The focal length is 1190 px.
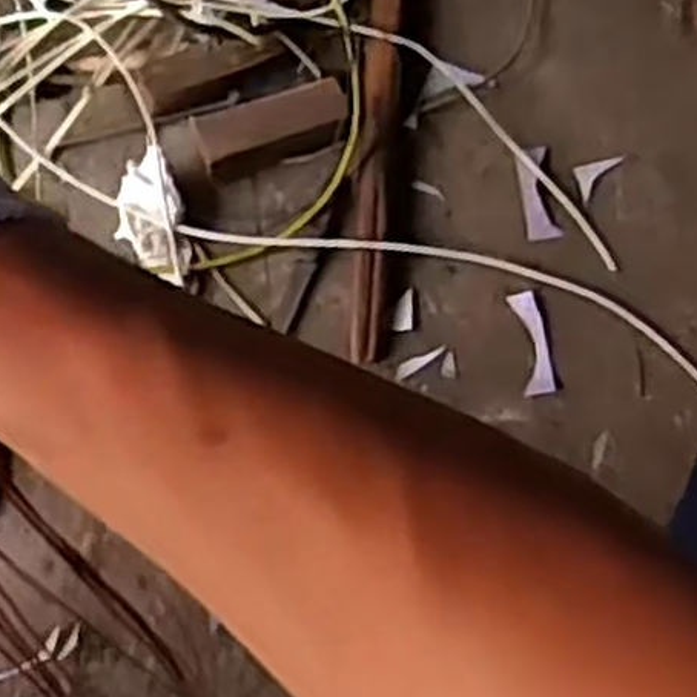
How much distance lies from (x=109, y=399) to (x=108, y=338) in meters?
0.013

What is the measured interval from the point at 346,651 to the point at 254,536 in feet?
0.114

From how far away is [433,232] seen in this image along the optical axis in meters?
1.015

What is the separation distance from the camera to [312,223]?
38.93 inches

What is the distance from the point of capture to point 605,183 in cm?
104.0

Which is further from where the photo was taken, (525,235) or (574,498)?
(525,235)

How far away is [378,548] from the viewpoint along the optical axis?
0.826 ft

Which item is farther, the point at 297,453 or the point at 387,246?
the point at 387,246

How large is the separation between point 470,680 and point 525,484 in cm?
4.4

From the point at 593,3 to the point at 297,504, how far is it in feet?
3.152

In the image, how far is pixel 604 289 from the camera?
1000 mm

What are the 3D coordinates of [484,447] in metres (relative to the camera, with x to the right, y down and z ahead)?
(0.031, 0.022, 0.271)

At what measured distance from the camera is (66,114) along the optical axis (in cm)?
101.4

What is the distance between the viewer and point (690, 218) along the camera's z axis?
1.032 metres

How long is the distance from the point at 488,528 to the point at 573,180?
820mm

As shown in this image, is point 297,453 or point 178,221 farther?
point 178,221

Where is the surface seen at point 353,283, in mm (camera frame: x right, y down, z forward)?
(4, -54, 977)

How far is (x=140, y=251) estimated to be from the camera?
0.976 meters

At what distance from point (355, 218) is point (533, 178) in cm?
15.9

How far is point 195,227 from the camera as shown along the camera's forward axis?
98.9 cm

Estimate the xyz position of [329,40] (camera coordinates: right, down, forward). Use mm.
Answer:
(-17, -268, 1029)
